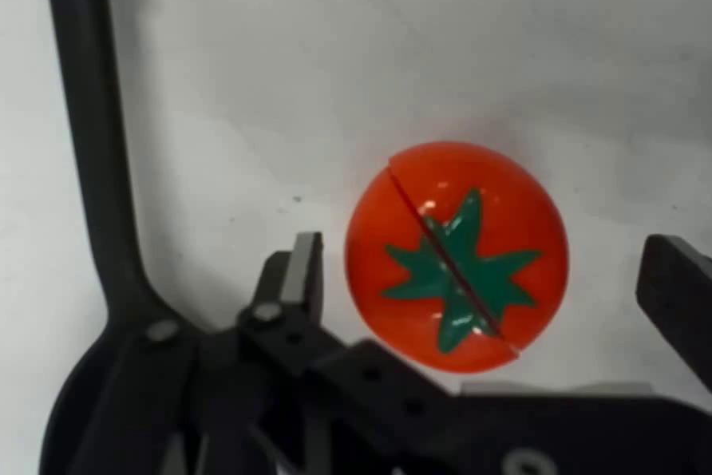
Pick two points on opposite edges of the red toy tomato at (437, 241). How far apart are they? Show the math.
Physical size ≈ 5.6 cm
Opposite edges: (368, 186), (544, 327)
Apparent size = √((544 - 368)² + (327 - 186)²) = 226 px
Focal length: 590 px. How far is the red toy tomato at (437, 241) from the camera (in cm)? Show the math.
Distance from the camera = focal length × physical size / apparent size = 590 × 5.6 / 226 = 14.6 cm
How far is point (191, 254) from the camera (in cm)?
19.3
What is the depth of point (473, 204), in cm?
14.1
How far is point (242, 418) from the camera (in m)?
0.115
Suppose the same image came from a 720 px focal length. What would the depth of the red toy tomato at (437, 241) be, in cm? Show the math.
Distance from the camera = focal length × physical size / apparent size = 720 × 5.6 / 226 = 17.8 cm
